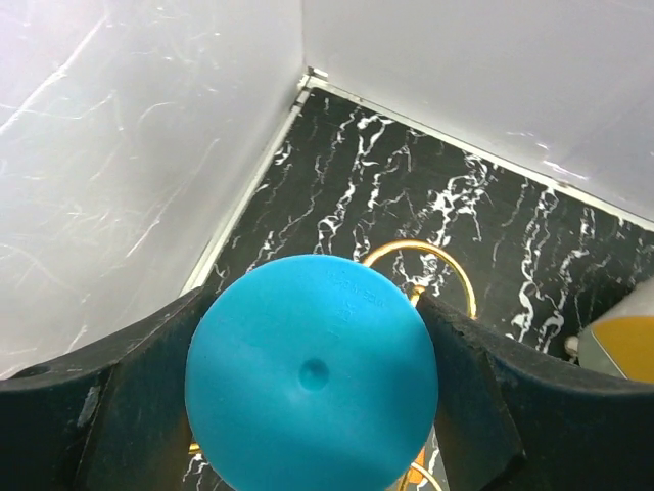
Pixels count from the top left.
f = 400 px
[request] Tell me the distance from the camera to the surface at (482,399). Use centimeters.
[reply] The surface at (482,399) appears at a camera distance of 9.0 cm.
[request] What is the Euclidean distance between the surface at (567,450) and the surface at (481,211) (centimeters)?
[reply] The direct distance between the surface at (567,450) and the surface at (481,211) works out to 53.2 cm.
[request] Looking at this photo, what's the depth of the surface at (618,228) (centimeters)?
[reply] Measured from the camera, the surface at (618,228) is 55.1 cm away.
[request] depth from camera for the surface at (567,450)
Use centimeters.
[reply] Measured from the camera, the surface at (567,450) is 6.0 cm away.
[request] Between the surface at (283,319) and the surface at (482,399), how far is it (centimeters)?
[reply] The actual distance between the surface at (482,399) and the surface at (283,319) is close to 5.8 cm.
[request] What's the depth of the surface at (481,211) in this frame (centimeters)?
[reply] The image puts the surface at (481,211) at a depth of 55.2 cm.
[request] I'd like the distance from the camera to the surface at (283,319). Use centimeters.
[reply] The image puts the surface at (283,319) at a depth of 12.0 cm.
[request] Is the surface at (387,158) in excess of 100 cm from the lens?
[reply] No
